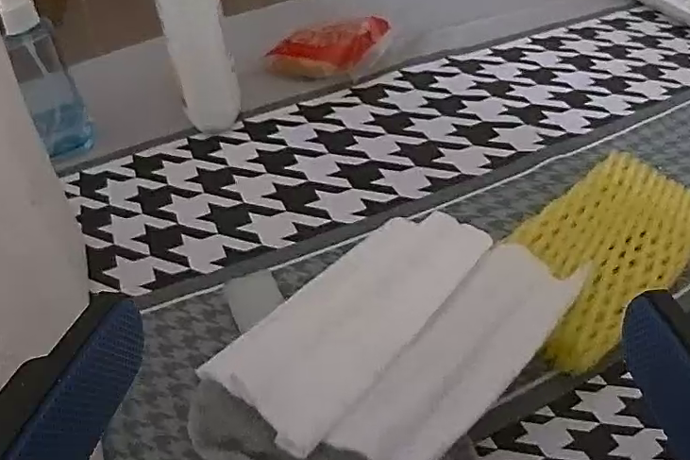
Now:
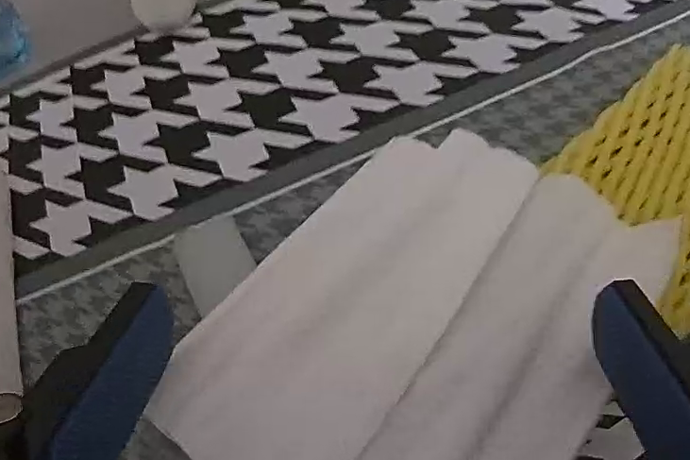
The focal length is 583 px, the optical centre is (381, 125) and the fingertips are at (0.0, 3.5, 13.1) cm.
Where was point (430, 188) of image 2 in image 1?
[413, 249]
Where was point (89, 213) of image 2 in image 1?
[153, 266]
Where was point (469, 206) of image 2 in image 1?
[439, 261]
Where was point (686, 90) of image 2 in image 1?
[618, 185]
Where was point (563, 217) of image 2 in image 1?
[507, 272]
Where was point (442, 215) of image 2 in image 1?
[419, 266]
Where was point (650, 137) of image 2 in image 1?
[584, 220]
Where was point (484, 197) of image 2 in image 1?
[450, 257]
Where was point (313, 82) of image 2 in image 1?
[332, 179]
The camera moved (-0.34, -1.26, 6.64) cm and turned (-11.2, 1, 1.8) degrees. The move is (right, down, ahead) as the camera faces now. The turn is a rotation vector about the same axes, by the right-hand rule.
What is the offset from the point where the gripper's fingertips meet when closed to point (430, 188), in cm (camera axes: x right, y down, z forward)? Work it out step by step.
Match in image 1: (413, 249)
Lens distortion: small
Corrected for the turn = (413, 249) rotated by (11.2, -1, -1.8) degrees = (404, 132)
Disparity in y = 132 - 188 = -56 px
Pixels from centre = 132 - 125 = 7 px
Depth = (focal length * move down - pixels from centre * move ahead) / disparity = (583 * (-1.26) - 7 * 6.64) / (-56) = (-734.58 - 46.48) / (-56) = -781.06 / (-56) = 13.9 cm
Right of the camera = (x - centre x) * depth / focal length = (430 - 381) * 13.9 / 583 = 1.2 cm
Down from the camera = (y - centre y) * depth / focal length = (188 - 125) * 13.9 / 583 = 1.5 cm
Offset = (right, down, depth) - fingertips = (1.2, 1.5, 13.9) - (0.0, 3.5, 13.1) = (1.2, -2.0, 0.8) cm
Between the fingers? maybe
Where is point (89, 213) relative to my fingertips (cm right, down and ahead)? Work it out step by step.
Match in image 1: (153, 266)
Lens distortion: too large to triangulate
Depth by eye ≈ 18.7 cm
Right of the camera ≈ -10.4 cm
Down from the camera ≈ 3.2 cm
Offset = (right, down, depth) - fingertips = (-10.4, 3.2, 18.7) - (0.0, 3.5, 13.1) = (-10.4, -0.3, 5.6) cm
Between the fingers? no
